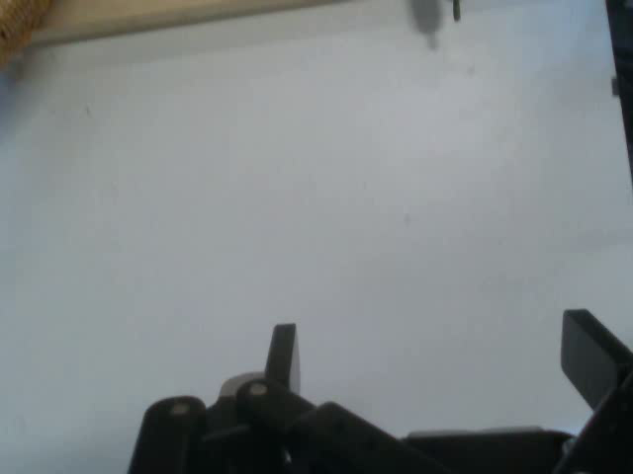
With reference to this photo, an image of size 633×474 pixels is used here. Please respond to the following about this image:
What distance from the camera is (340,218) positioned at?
1.231 feet

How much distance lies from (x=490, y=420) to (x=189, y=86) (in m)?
0.278

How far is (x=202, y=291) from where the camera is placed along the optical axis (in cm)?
37.0

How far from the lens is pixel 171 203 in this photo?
0.372 m

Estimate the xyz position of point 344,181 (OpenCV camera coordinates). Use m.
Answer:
(0.017, -0.035, 0.377)

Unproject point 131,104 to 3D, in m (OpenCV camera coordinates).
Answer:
(-0.116, -0.082, 0.374)

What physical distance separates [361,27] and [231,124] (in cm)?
10.4

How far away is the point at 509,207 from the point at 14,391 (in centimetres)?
32.3

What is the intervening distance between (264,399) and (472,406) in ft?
0.905

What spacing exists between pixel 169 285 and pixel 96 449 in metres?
0.106

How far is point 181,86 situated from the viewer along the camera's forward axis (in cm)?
37.7

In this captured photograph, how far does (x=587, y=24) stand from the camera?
1.278 feet

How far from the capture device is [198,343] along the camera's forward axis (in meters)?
0.367

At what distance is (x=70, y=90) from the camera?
37.3 centimetres

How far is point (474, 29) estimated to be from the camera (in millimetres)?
387

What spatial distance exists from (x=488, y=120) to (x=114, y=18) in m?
0.242

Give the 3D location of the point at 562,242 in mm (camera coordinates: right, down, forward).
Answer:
(153, 4, 377)

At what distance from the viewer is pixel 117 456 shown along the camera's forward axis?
1.182 ft
